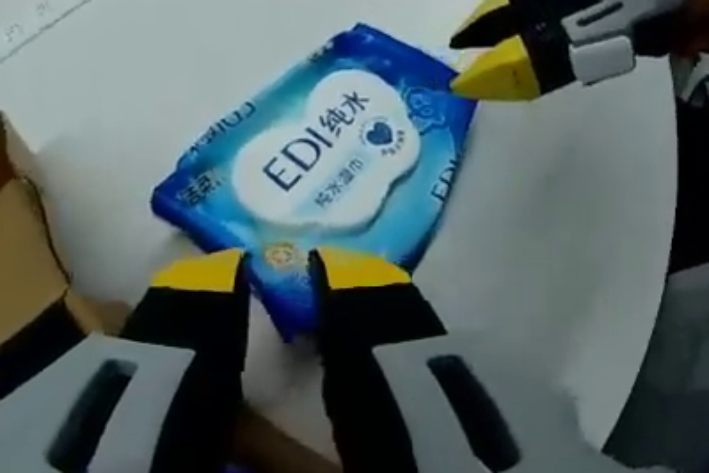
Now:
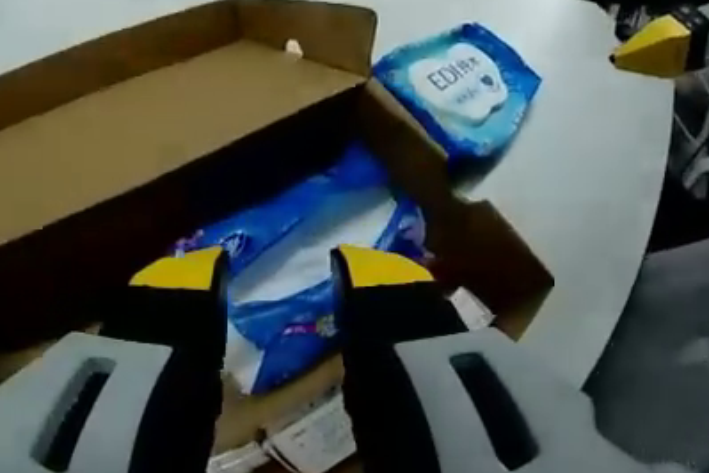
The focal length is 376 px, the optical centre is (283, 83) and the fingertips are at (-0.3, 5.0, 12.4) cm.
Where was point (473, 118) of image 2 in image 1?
[350, 223]
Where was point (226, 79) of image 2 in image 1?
out of view
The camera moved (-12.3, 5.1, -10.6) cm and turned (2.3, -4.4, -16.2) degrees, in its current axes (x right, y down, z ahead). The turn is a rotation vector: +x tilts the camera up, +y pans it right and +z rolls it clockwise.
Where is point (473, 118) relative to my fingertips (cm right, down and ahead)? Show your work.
Match in image 1: (350, 223)
Lens distortion: significant, but it mostly cancels in the depth
Corrected for the turn = (350, 223) rotated by (-2.3, 4.4, 16.2) degrees = (336, 260)
Shift in y = 260 - 118 = 142 px
Pixels from centre = 260 - 83 = 177 px
Depth = (focal length * move down - pixels from centre * move ahead) / shift = (376 * 5.1 - 177 * (-10.6)) / 142 = (1917.6 - (-1876.2)) / 142 = 3793.8 / 142 = 26.7 cm
Right of the camera: about 14.9 cm
Down from the camera: about 2.7 cm
From the fingertips = (right, down, depth) - fingertips = (14.9, 2.7, 26.7) - (-0.3, 5.0, 12.4) = (15.2, -2.3, 14.3) cm
Would the fingertips close on that exact spot? no
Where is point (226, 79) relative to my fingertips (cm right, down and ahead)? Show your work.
Match in image 1: out of view, so can't triangulate
Depth by eye: about 23.8 cm
Right of the camera = (x - centre x) * depth / focal length = (226 - 283) * 23.8 / 376 = -3.6 cm
Down from the camera = (y - centre y) * depth / focal length = (79 - 83) * 23.8 / 376 = -0.3 cm
From the fingertips = (right, down, depth) - fingertips = (-3.6, -0.3, 23.8) - (-0.3, 5.0, 12.4) = (-3.3, -5.3, 11.4) cm
Would the fingertips close on that exact spot? no
